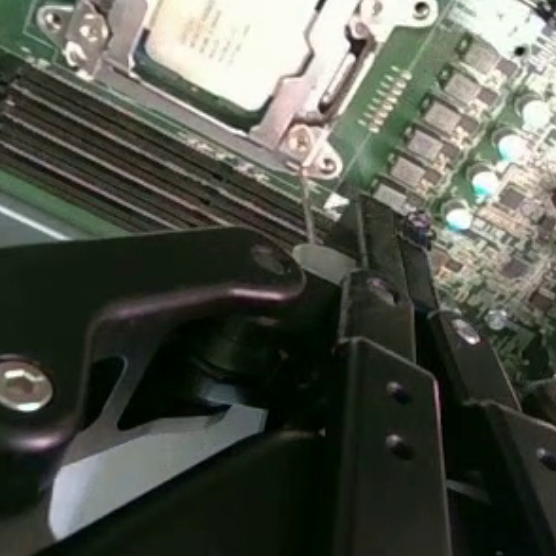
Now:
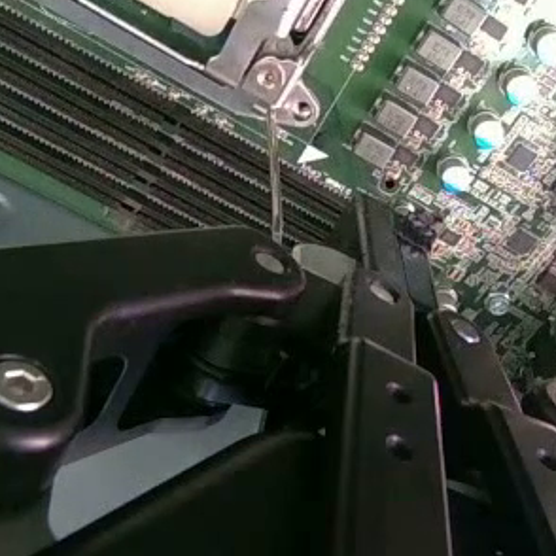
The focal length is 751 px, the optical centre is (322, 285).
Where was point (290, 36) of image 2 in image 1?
[318, 108]
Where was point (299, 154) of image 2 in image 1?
[325, 200]
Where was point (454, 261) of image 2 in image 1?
[458, 285]
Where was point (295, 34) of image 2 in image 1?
[323, 106]
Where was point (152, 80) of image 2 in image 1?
[201, 144]
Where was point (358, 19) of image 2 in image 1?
[373, 91]
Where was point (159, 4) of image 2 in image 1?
[210, 86]
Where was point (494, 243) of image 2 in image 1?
[492, 269]
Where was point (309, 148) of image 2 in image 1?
[333, 195]
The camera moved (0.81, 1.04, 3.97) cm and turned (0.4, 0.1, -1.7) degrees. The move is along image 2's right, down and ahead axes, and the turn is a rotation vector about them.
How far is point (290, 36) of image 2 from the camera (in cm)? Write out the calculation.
Same point in image 1: (318, 108)
Lens distortion: small
Without the rotation = (318, 108) rotated by (-0.4, -0.1, 1.7) degrees = (322, 113)
Disparity in y = 113 - 36 = 77 px
Pixels from centre = 113 - 285 = -172 px
Depth = (focal length * move down - pixels from centre * move ahead) / disparity = (751 * 1.04 - (-172) * 3.97) / 77 = (781.04 - (-682.84)) / 77 = 1463.88 / 77 = 19.0 cm
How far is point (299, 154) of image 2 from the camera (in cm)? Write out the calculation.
Same point in image 1: (325, 200)
Lens distortion: small
Without the rotation = (325, 200) rotated by (-0.4, -0.1, 1.7) degrees = (326, 205)
Disparity in y = 205 - 154 = 51 px
Pixels from centre = 205 - 285 = -80 px
Depth = (focal length * move down - pixels from centre * move ahead) / disparity = (751 * 1.04 - (-80) * 3.97) / 51 = (781.04 - (-317.6)) / 51 = 1098.64 / 51 = 21.5 cm
